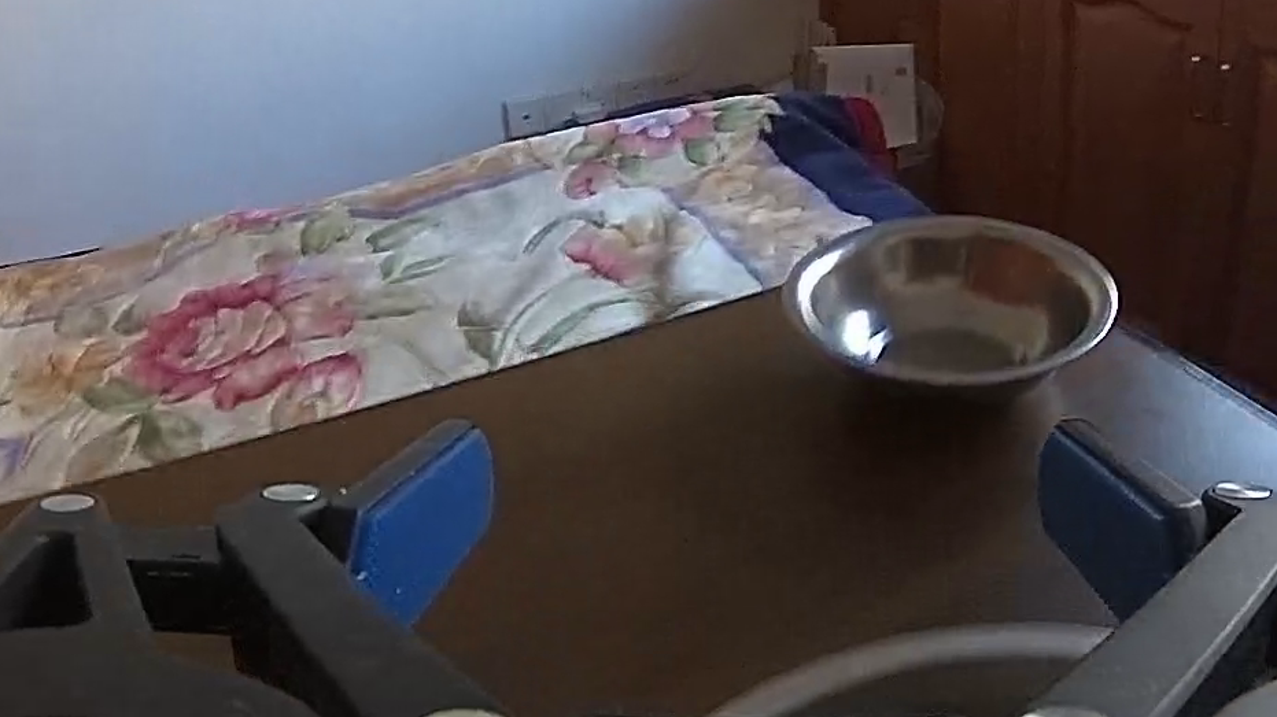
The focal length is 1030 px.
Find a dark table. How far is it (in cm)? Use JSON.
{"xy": [696, 458], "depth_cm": 36.8}
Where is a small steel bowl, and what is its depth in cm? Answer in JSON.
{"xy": [952, 300], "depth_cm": 44.2}
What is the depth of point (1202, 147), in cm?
137.7
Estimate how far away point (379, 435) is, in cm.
38.1
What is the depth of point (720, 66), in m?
2.237
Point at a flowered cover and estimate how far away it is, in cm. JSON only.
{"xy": [353, 294], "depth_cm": 104.5}
